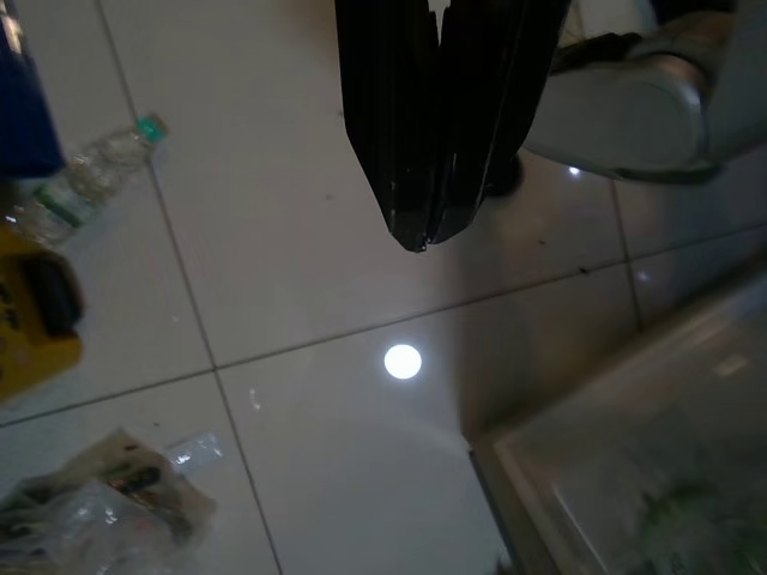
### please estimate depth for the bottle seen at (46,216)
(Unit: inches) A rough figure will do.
From where the picture was taken, the bottle seen at (46,216) is about 21 in away.

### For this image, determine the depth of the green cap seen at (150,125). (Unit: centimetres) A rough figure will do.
The camera sees the green cap seen at (150,125) at a depth of 56 cm.

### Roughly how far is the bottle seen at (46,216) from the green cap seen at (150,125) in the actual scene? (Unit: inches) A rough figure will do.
The green cap seen at (150,125) lies at a distance from the bottle seen at (46,216) of about 6 in.

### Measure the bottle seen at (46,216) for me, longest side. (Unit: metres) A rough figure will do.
The real-world length of the bottle seen at (46,216) comes to approximately 0.20 m.

